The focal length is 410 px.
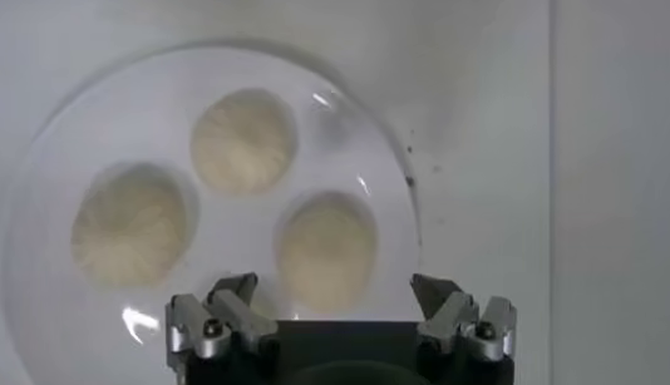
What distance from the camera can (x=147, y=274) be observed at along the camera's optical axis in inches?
12.19

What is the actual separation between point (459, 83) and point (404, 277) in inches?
7.41

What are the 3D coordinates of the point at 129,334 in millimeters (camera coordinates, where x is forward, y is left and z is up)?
(307, 157, -108)

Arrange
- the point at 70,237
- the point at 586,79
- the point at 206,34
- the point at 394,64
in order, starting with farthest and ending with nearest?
the point at 586,79
the point at 394,64
the point at 206,34
the point at 70,237

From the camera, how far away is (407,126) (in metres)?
0.374

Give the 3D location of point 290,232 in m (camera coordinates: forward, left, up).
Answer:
(0.340, 0.037, -0.033)

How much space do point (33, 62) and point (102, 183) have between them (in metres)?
0.113

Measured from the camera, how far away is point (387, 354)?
0.485ft

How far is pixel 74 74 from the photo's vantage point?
0.314 m

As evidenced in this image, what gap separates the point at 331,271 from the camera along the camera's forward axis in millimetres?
344

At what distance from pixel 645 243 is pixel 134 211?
0.475 metres

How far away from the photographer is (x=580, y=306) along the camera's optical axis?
1.307 ft

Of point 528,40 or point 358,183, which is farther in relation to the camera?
point 528,40

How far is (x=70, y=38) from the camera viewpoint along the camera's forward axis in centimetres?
31.5

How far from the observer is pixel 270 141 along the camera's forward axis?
33.5cm

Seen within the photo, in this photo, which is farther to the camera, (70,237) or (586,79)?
(586,79)

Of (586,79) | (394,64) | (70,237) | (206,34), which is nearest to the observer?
(70,237)

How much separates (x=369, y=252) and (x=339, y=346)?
0.198 metres

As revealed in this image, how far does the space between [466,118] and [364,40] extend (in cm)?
11.9

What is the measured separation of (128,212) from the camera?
30.6 centimetres

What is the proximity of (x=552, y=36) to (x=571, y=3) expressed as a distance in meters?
0.044

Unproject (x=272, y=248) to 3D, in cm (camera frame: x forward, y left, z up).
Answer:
(33.7, 5.2, -4.6)

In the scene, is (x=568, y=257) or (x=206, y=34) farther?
(x=568, y=257)
